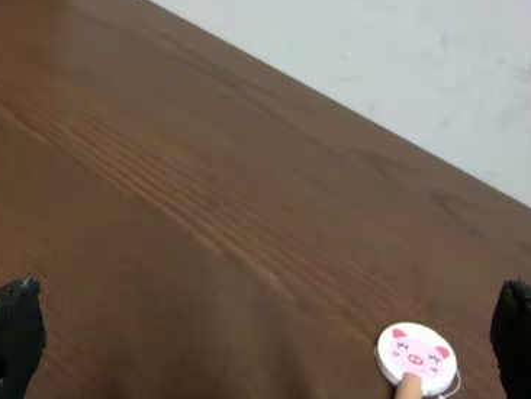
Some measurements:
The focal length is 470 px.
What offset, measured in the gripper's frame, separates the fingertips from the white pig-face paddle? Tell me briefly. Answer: To get to the white pig-face paddle: 10.4 cm right, 19.0 cm down and 14.4 cm forward.
